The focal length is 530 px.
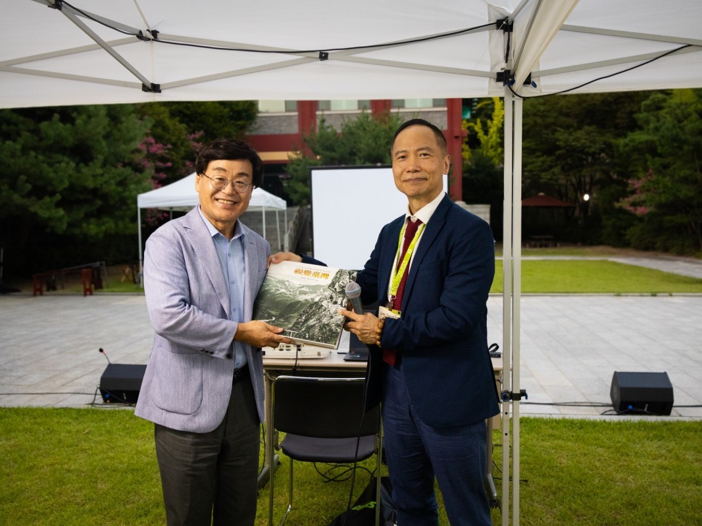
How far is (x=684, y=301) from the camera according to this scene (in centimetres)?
1171

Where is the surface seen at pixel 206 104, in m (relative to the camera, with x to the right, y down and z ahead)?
(-7.93, -8.66, 28.96)

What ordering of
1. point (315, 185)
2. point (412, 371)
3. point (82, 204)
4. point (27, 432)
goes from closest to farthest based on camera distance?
point (412, 371), point (27, 432), point (315, 185), point (82, 204)

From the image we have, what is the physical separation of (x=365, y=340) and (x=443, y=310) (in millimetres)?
351

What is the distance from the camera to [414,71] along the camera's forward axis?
147 inches

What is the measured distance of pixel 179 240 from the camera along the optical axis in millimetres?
2134

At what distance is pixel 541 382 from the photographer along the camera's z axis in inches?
242

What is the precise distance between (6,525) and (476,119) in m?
43.9

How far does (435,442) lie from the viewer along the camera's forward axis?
2.11 meters

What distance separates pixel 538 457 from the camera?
4212mm

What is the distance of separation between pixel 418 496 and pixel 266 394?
71.6 inches

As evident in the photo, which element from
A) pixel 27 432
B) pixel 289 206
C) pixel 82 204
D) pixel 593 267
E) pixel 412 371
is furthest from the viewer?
pixel 289 206

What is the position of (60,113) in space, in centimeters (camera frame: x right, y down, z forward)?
(-818, -421, 1488)

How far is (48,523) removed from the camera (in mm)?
3333

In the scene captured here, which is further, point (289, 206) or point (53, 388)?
point (289, 206)

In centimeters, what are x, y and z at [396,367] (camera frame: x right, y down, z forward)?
(19, 45, 226)

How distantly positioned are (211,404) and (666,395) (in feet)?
15.1

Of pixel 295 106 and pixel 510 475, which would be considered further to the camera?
pixel 295 106

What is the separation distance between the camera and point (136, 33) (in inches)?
135

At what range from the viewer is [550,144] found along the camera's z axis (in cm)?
3288

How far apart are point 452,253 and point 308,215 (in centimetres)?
2333

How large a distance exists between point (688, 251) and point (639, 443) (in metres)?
24.9

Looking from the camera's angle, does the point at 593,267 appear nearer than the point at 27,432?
No
